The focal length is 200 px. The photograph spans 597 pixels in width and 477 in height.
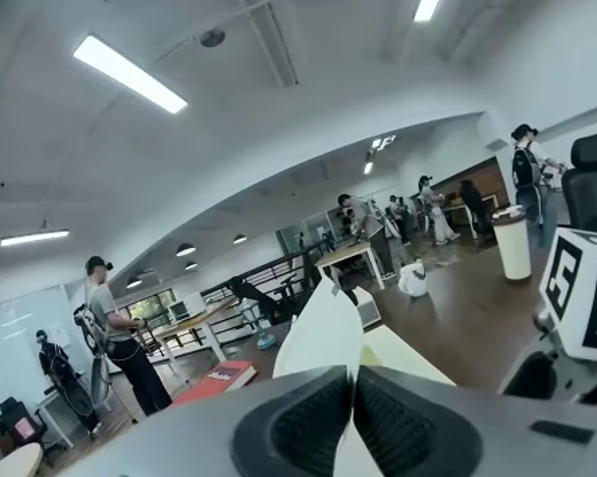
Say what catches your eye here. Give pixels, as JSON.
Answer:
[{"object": "lid", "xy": [323, 323]}]

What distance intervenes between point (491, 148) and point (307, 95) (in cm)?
306.7

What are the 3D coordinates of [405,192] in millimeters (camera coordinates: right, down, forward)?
(2510, -1178, 4371)

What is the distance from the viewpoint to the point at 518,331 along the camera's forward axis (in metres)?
0.197

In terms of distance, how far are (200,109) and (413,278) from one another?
3.641 meters

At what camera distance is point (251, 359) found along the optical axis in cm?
61.4

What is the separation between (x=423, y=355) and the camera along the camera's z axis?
29.0 centimetres

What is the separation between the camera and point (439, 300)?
44.8 centimetres

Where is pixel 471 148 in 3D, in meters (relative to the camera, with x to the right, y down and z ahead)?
(3.078, -1.831, 2.780)

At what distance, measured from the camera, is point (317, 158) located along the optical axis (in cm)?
280.5

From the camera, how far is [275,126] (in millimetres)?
2821

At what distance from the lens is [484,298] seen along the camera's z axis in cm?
34.1

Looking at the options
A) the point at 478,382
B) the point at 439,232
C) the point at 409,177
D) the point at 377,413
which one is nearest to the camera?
the point at 377,413

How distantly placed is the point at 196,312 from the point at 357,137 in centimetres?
306.1

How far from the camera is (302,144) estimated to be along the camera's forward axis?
9.059ft

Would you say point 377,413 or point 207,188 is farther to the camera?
point 207,188

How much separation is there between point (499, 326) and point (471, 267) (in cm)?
37.2

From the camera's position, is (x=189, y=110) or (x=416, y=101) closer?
(x=416, y=101)
